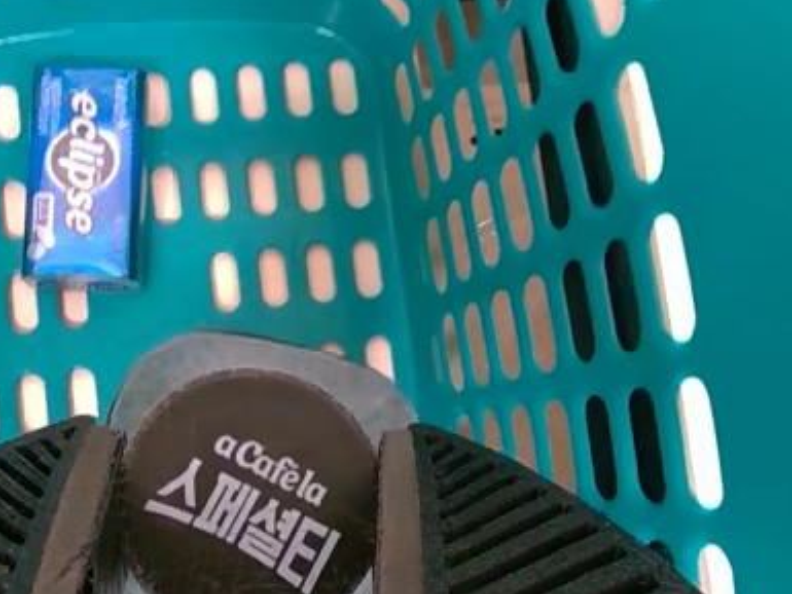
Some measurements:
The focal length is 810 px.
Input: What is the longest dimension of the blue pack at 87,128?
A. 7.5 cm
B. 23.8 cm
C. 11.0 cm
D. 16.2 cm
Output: A
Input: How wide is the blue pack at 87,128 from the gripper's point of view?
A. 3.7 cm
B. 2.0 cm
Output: A
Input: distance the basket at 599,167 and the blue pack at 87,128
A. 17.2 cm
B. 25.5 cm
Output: A
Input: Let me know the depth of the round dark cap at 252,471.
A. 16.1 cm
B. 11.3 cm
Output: B
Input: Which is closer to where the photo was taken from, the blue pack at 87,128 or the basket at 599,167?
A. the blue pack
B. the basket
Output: B
